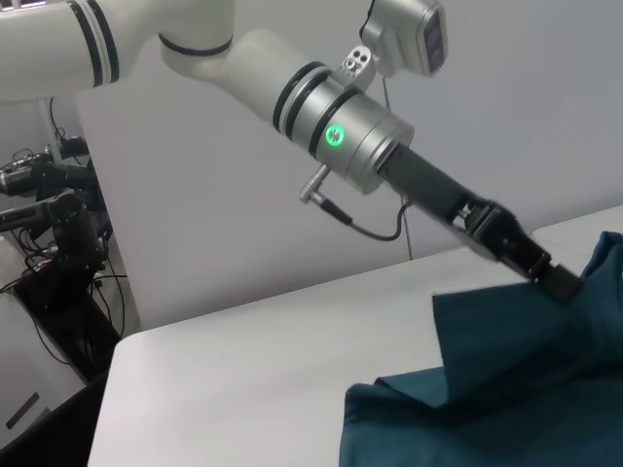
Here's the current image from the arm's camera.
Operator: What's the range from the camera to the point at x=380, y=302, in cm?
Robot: ~73.0 cm
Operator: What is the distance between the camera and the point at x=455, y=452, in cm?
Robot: ~43.6 cm
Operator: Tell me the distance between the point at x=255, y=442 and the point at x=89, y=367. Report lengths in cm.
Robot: ~137.0 cm
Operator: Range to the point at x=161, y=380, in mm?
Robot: ~647 mm
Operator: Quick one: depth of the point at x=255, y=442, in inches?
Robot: ~19.9 in
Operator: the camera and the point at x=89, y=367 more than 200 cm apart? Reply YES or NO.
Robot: NO
